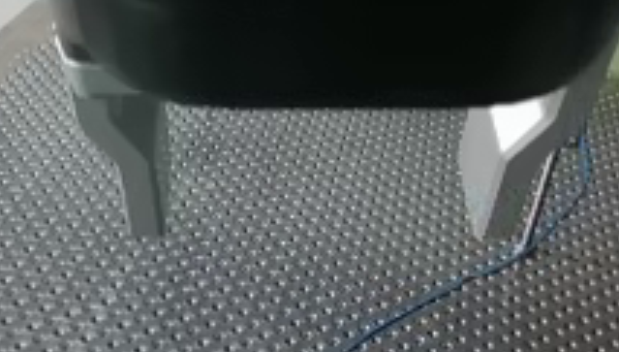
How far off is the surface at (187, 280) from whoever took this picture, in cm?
68.3 cm
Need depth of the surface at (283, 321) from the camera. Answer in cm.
65.6 cm
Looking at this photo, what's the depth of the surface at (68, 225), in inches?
28.4 in
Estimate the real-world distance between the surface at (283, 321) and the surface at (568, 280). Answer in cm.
24.6 cm
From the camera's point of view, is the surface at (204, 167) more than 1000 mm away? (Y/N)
N
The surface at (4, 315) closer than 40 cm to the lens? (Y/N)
N
